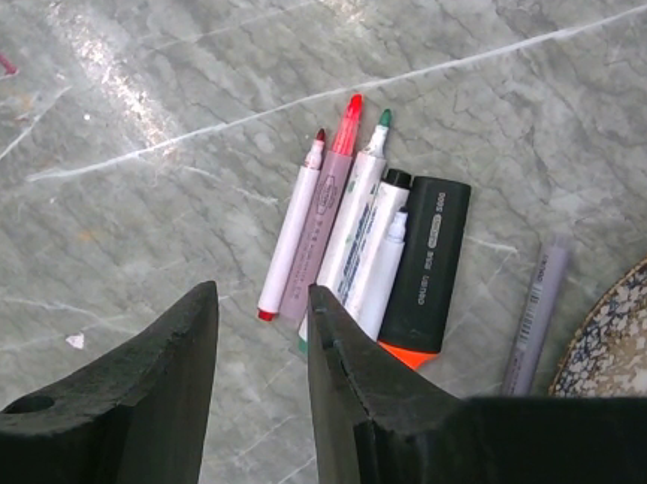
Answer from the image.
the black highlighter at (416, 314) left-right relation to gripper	right
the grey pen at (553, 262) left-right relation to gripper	right
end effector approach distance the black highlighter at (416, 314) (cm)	4.8
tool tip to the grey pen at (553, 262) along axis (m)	0.061
